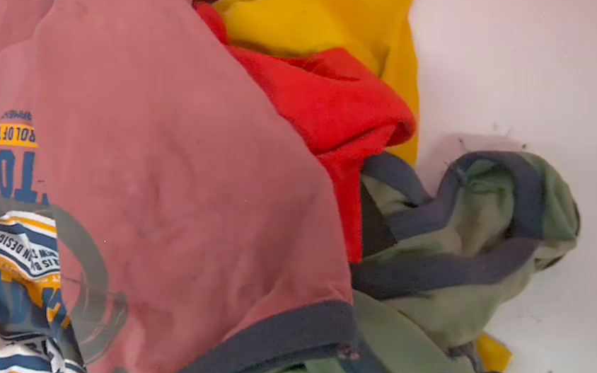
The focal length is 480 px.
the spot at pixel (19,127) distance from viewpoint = 24.8 cm
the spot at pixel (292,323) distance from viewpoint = 21.3 cm
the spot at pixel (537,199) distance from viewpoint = 32.8 cm
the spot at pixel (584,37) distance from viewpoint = 44.6 cm
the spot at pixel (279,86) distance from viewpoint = 27.4 cm
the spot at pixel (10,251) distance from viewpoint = 22.9 cm
